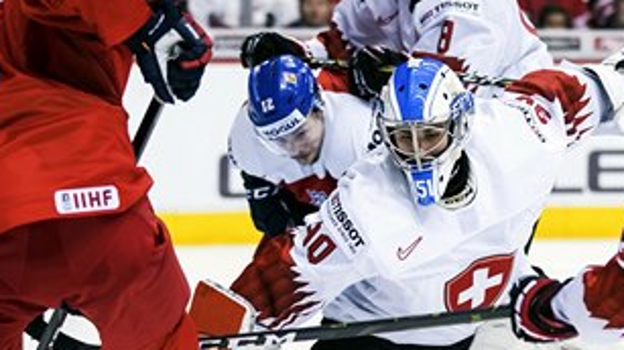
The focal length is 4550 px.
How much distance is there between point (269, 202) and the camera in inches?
369

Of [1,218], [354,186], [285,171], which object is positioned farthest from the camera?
[285,171]

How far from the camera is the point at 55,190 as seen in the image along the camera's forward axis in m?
6.54

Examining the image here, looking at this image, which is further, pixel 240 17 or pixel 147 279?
pixel 240 17

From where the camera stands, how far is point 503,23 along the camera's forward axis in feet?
33.0

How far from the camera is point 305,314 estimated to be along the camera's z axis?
7.96 m

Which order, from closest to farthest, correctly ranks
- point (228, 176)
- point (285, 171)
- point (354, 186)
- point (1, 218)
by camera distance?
point (1, 218), point (354, 186), point (285, 171), point (228, 176)

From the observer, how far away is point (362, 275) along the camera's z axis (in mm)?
7896

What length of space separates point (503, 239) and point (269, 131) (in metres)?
0.48

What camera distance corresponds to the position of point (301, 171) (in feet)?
29.6

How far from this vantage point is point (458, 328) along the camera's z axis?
854 centimetres

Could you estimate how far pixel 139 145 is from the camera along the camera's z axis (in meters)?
7.75

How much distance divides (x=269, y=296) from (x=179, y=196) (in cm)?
674

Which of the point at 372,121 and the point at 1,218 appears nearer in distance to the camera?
the point at 1,218

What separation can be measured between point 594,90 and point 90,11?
255cm

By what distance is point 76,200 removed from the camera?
259 inches

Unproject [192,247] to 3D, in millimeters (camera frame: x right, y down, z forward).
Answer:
(-383, 230, 14527)

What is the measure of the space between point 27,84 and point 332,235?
1137mm

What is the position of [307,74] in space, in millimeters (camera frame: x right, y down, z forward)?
(-7, -184, 8300)

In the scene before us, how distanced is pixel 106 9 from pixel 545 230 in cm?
866

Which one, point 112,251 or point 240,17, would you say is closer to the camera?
point 112,251

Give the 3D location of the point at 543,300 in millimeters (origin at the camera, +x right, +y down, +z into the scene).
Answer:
(354, 191, 6952)

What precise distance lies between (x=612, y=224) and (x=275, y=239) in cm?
725
